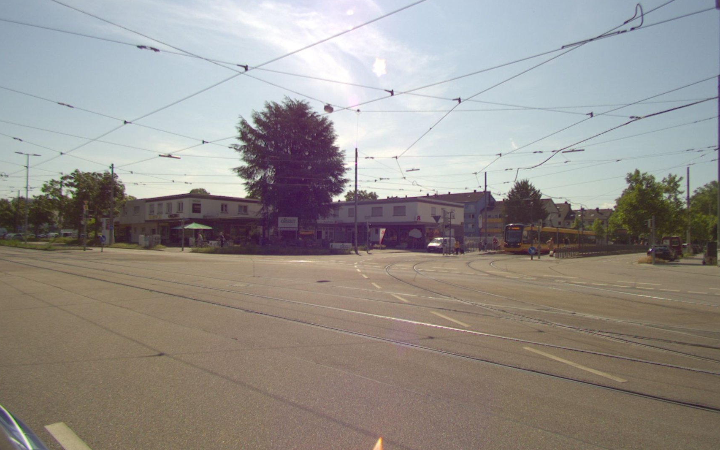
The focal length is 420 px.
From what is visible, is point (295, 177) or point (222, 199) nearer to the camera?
point (295, 177)

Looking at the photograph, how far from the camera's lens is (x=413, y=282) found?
50.7 ft

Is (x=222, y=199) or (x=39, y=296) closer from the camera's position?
(x=39, y=296)

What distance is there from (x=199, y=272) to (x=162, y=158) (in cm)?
1823

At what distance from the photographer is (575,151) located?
33.2m

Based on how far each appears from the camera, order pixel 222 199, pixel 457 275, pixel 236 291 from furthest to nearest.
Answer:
pixel 222 199 > pixel 457 275 > pixel 236 291

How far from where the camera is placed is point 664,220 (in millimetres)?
33174

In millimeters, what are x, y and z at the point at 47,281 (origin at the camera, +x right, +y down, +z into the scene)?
(-10260, 1801, 13677)

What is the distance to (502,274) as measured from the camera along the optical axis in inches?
813

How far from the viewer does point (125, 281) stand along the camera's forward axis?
14.0m

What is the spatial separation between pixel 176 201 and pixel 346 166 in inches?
984

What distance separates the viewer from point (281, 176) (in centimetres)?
4815

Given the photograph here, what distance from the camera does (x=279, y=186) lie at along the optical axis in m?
48.5

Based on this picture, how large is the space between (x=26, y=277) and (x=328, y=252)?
110 ft

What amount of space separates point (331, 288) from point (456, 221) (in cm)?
5634

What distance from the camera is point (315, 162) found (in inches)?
1963

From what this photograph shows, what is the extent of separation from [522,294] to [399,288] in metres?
3.64

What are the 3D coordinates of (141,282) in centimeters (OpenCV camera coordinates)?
(-722, 185, 1380)

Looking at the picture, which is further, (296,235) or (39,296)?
(296,235)

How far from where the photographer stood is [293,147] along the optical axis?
50773 millimetres

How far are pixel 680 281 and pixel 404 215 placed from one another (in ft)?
137

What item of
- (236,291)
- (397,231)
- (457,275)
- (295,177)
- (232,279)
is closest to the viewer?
(236,291)

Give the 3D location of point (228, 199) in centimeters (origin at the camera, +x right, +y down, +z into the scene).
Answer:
(-1911, -357, 6056)
